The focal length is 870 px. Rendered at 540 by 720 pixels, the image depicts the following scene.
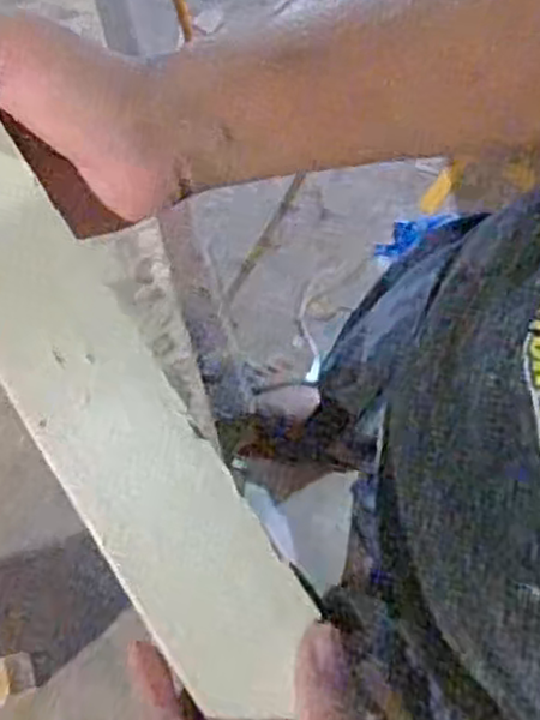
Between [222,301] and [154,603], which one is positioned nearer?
[154,603]

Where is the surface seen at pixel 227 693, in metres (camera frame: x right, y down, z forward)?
(-0.018, 0.118, 0.345)

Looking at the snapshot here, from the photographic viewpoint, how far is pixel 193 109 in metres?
0.352

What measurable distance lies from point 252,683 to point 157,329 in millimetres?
263

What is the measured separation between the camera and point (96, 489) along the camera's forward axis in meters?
0.343

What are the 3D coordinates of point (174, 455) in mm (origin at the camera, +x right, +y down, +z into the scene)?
(-39, 36, 354)

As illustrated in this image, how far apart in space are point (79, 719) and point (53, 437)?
22.9cm

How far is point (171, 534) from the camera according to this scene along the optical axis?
350mm

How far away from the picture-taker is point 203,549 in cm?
35.3

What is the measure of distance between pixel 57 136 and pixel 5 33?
0.157ft

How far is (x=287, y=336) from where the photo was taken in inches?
58.85

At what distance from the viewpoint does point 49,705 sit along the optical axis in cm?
50.2

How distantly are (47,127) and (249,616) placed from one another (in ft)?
0.683

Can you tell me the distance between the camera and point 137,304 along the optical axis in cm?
57.4

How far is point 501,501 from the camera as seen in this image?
306 millimetres

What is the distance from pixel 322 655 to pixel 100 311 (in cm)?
15.1

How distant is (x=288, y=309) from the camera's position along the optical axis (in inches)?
59.80

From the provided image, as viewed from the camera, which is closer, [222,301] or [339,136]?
[339,136]

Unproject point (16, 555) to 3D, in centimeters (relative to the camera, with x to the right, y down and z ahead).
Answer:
(-14.8, 11.0, 51.7)

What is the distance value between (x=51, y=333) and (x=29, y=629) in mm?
236
